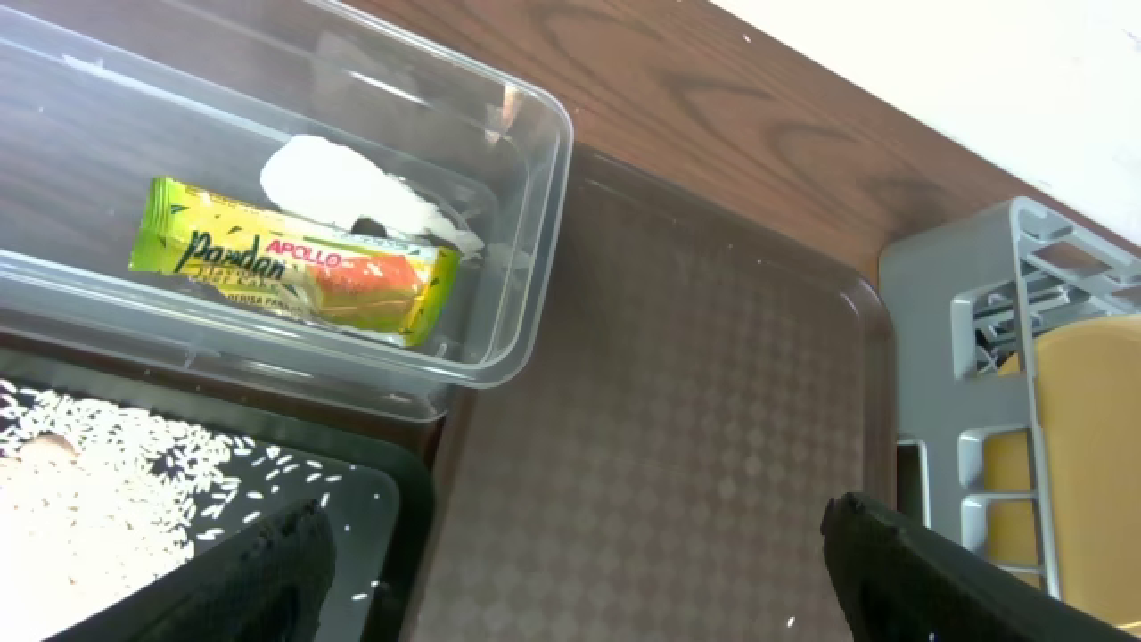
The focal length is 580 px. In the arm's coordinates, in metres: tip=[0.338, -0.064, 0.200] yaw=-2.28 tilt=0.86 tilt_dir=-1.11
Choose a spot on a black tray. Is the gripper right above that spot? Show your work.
Black tray: pixel (385, 518)
Where the gripper would land: (396, 515)
Offset right in the picture: about -0.004 m
Offset up in the picture: about -0.001 m
Picture right, in the arm's axes = (cos(yaw), sin(yaw)) = (cos(-2.28), sin(-2.28)) = (-0.651, -0.759)
Picture up, in the arm's axes = (-sin(yaw), cos(yaw)) = (0.759, -0.651)
Move = offset right * picture right + offset up * picture up = -0.004 * (-0.651, -0.759) + (-0.001) * (0.759, -0.651) = (0.002, 0.004) m
New position = tip + move = (0.338, -0.064) + (0.002, 0.004) = (0.340, -0.060) m
Distance to move = sqrt(0.002^2 + 0.004^2) = 0.004 m
Lined up (within 0.02 m)? 0.004 < 0.02, so yes
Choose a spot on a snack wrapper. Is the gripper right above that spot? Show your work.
Snack wrapper: pixel (293, 264)
Where the gripper would land: (396, 515)
Offset right in the picture: about -0.060 m
Offset up in the picture: about 0.110 m
Picture right, in the arm's axes = (cos(yaw), sin(yaw)) = (cos(-2.28), sin(-2.28)) = (-0.651, -0.759)
Picture up, in the arm's axes = (-sin(yaw), cos(yaw)) = (0.759, -0.651)
Move = offset right * picture right + offset up * picture up = -0.060 * (-0.651, -0.759) + 0.110 * (0.759, -0.651) = (0.123, -0.026) m
New position = tip + move = (0.338, -0.064) + (0.123, -0.026) = (0.461, -0.090) m
Distance to move = sqrt(0.123^2 + (-0.026)^2) = 0.126 m
Lined up (within 0.02 m)? 0.126 >= 0.02, so no
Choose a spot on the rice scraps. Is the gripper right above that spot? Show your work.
Rice scraps: pixel (107, 491)
Where the gripper would land: (396, 515)
Offset right in the picture: about -0.115 m
Offset up in the picture: about 0.008 m
Picture right, in the arm's axes = (cos(yaw), sin(yaw)) = (cos(-2.28), sin(-2.28)) = (-0.651, -0.759)
Picture up, in the arm's axes = (-sin(yaw), cos(yaw)) = (0.759, -0.651)
Move = offset right * picture right + offset up * picture up = -0.115 * (-0.651, -0.759) + 0.008 * (0.759, -0.651) = (0.081, 0.082) m
New position = tip + move = (0.338, -0.064) + (0.081, 0.082) = (0.419, 0.018) m
Distance to move = sqrt(0.081^2 + 0.082^2) = 0.115 m
Lined up (within 0.02 m)? 0.115 >= 0.02, so no
